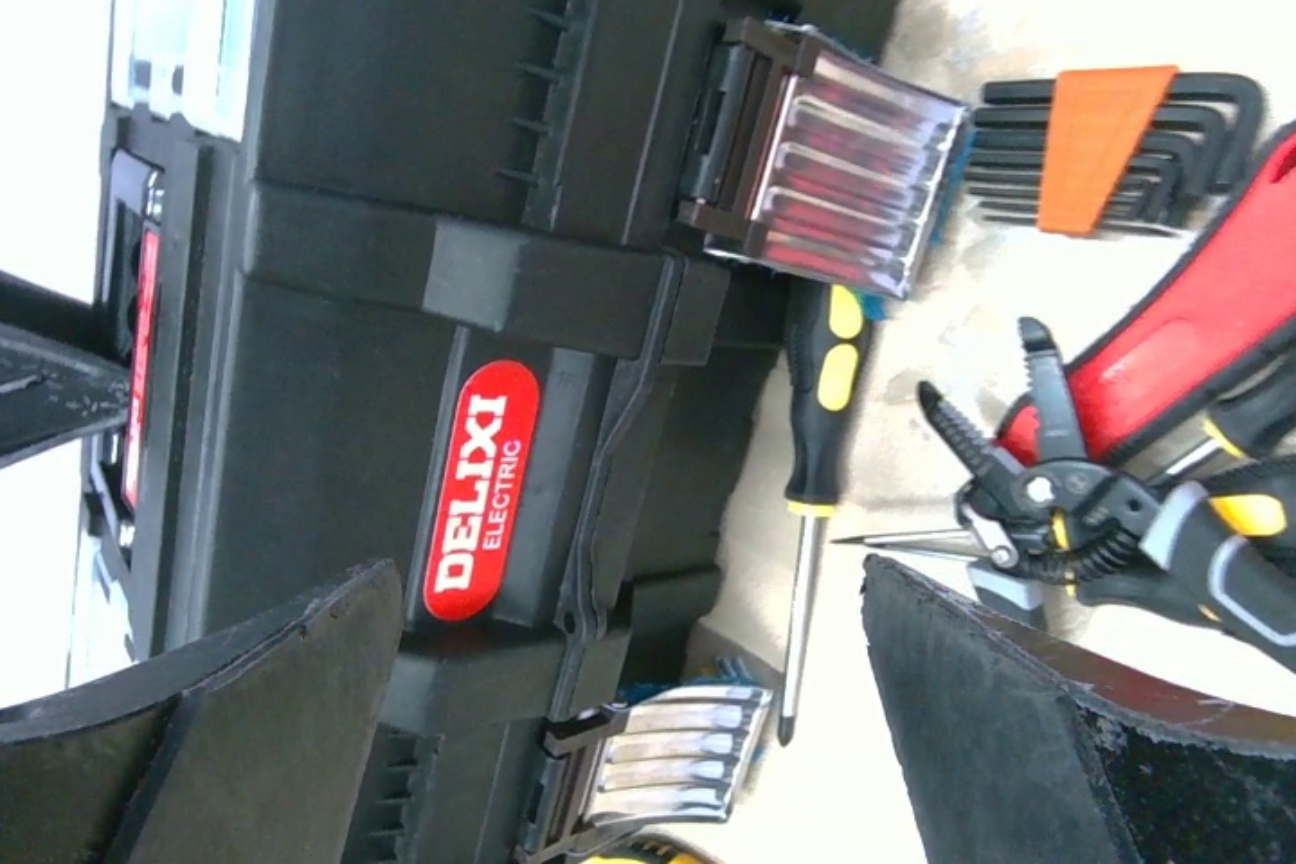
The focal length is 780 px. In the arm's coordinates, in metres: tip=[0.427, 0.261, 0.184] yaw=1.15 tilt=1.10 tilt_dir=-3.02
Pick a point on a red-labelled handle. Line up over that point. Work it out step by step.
Red-labelled handle: at (1287, 251)
Where the gripper would land: (968, 540)
Offset right in the picture ≈ 0.087 m
Offset up in the picture ≈ 0.074 m
Picture right, in the arm's axes = (cos(yaw), sin(yaw)) = (cos(1.15), sin(1.15)) = (0.408, 0.913)
Picture up, in the arm's axes = (-sin(yaw), cos(yaw)) = (-0.913, 0.408)
Move = offset right · picture right + offset up · picture up = 0.087 · (0.408, 0.913) + 0.074 · (-0.913, 0.408) = (-0.032, 0.110) m
Target = tip + move = (0.427, 0.261) + (-0.032, 0.110) = (0.395, 0.371) m
Distance to move = √((-0.032)² + 0.110²) = 0.115 m
Already lined up (within 0.02 m)? 0.115 ≥ 0.02, so no
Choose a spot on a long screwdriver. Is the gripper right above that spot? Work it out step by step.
Long screwdriver: at (827, 315)
Where the gripper would land: (968, 540)
Offset right in the picture ≈ -0.035 m
Offset up in the picture ≈ 0.076 m
Picture right, in the arm's axes = (cos(yaw), sin(yaw)) = (cos(1.15), sin(1.15)) = (0.408, 0.913)
Picture up, in the arm's axes = (-sin(yaw), cos(yaw)) = (-0.913, 0.408)
Move = offset right · picture right + offset up · picture up = -0.035 · (0.408, 0.913) + 0.076 · (-0.913, 0.408) = (-0.084, -0.001) m
Target = tip + move = (0.427, 0.261) + (-0.084, -0.001) = (0.343, 0.260) m
Distance to move = √((-0.084)² + (-0.001)²) = 0.084 m
Lined up (within 0.02 m)? 0.084 ≥ 0.02, so no
